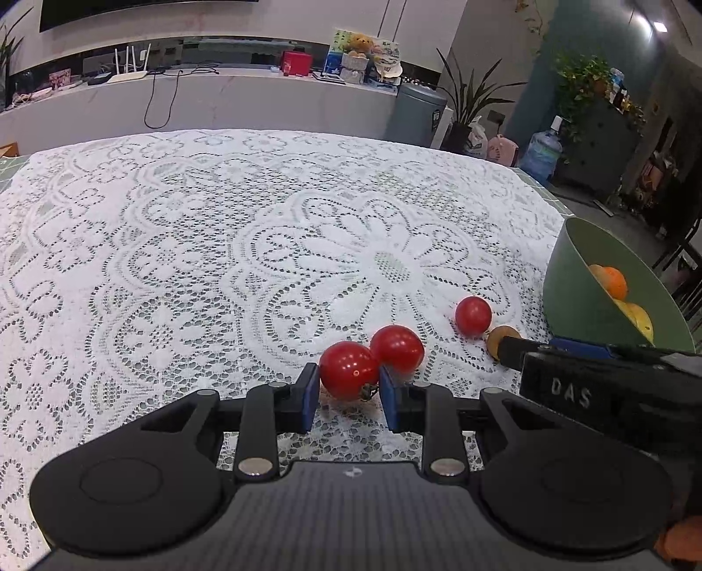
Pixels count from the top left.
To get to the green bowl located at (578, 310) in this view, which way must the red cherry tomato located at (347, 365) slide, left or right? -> right
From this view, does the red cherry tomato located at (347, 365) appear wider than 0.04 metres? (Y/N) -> N
